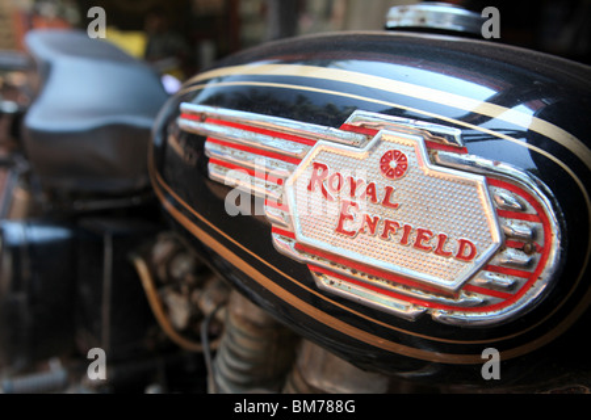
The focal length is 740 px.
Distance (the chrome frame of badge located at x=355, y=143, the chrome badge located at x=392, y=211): 0.045 meters
